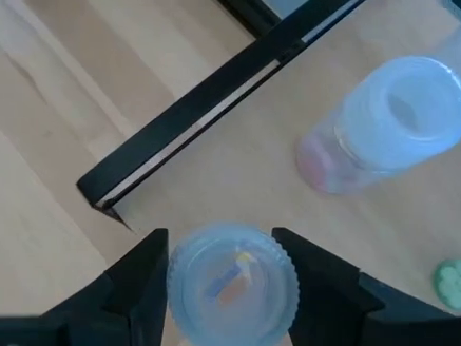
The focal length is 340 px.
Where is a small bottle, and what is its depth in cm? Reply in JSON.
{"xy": [399, 120], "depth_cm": 10.0}
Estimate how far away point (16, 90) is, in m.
0.317
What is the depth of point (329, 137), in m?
0.128
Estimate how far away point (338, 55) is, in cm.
16.9
